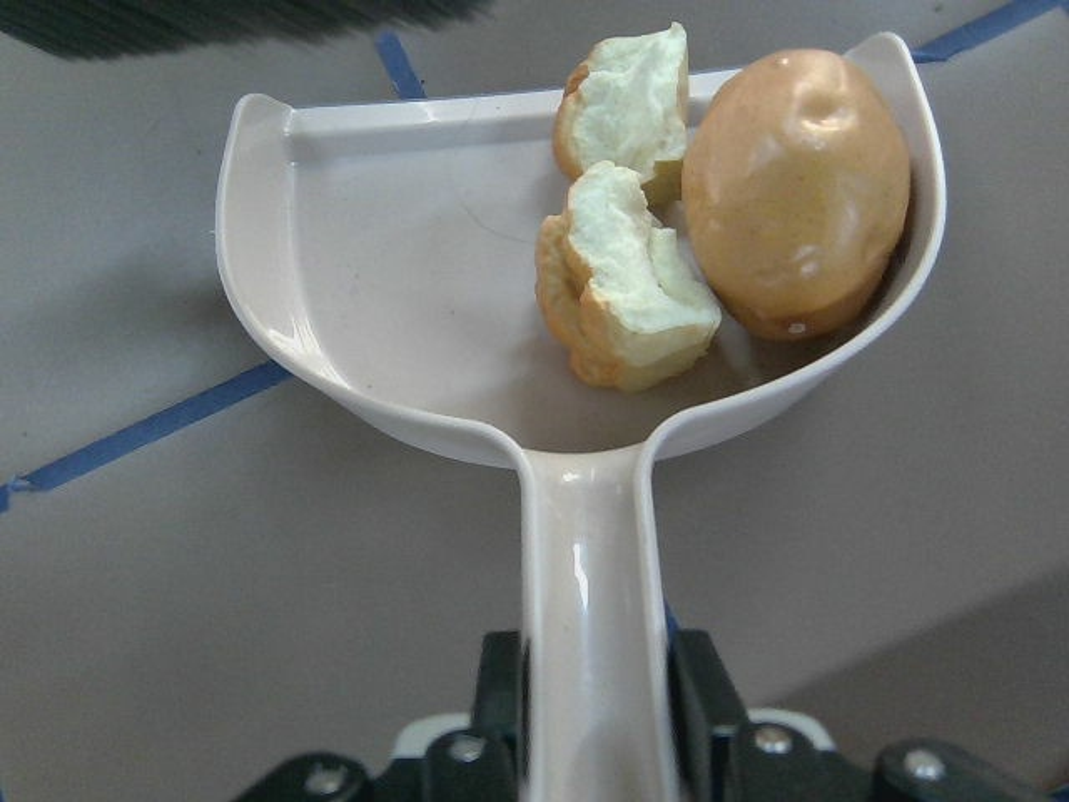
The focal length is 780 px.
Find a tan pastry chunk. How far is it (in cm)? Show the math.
Pixel: (632, 313)
Edges: (566, 205), (669, 377)
Size in pixels = sqrt((669 - 566)^2 + (377 - 205)^2) = 200 px
Physical size: about 6.2 cm
Distance = focal length * physical size / size in pixels = 780 * 6.2 / 200 = 24.2 cm
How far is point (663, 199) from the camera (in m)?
0.257
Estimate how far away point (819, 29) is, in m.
0.301
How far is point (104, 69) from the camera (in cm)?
33.7
